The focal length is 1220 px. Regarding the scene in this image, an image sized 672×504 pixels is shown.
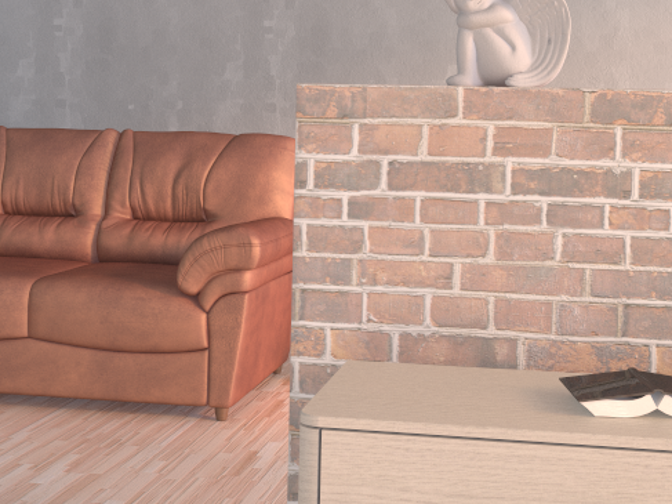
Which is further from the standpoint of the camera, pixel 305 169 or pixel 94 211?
pixel 94 211

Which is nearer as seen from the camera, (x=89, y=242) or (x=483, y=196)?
(x=483, y=196)

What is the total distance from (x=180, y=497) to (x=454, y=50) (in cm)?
294

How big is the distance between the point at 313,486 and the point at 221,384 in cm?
252

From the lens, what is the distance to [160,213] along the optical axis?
15.9 ft

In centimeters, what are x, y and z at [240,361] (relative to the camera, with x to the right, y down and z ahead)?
(-32, 36, 411)

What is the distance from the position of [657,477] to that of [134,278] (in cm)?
293

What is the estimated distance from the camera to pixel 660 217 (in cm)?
194

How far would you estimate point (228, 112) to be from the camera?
5795 mm

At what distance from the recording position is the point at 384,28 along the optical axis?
562 cm

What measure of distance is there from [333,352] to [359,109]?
406 millimetres

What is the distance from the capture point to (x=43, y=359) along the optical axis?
420 centimetres

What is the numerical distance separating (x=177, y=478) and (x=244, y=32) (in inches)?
111

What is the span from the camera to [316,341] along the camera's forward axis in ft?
6.74

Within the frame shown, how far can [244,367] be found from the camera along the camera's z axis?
419 centimetres

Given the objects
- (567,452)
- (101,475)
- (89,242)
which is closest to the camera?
(567,452)

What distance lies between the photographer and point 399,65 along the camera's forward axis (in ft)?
18.5

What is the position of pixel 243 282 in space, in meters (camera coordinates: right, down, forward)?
(-0.30, 0.10, 4.05)

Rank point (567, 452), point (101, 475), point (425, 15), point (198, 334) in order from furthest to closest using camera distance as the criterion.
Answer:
1. point (425, 15)
2. point (198, 334)
3. point (101, 475)
4. point (567, 452)

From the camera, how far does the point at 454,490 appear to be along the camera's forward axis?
5.15ft

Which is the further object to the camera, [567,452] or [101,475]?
[101,475]

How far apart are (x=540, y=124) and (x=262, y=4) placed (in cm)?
394

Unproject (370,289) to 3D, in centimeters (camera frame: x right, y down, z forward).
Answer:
(6, 6, 203)
